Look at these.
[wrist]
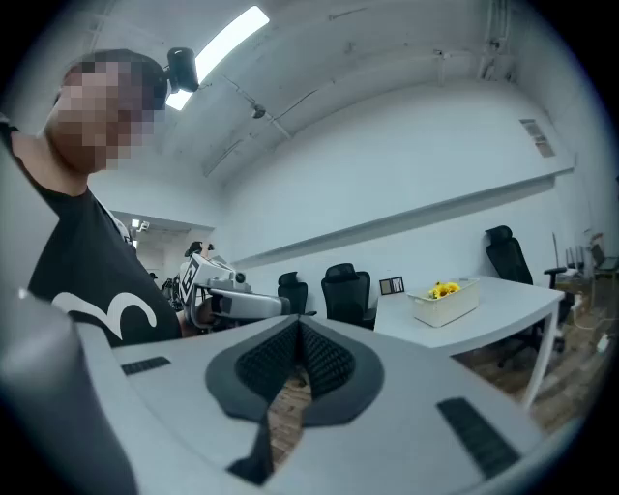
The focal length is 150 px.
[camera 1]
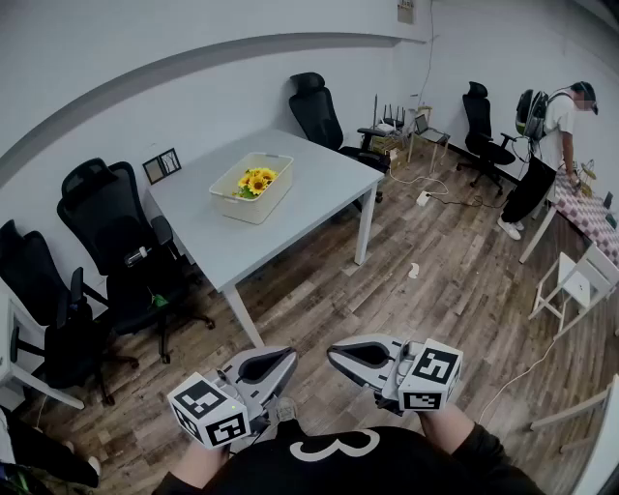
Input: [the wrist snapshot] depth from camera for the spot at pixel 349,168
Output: 1.41 m
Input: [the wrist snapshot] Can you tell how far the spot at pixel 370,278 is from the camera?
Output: 1.26 m
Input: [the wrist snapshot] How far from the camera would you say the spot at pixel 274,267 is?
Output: 1.96 m
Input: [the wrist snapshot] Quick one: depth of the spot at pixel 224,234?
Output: 2.39 m
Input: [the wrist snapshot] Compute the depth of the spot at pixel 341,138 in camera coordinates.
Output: 1.47 m
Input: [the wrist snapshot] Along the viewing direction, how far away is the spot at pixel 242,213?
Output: 2.18 m
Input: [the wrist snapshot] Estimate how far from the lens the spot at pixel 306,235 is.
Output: 1.61 m
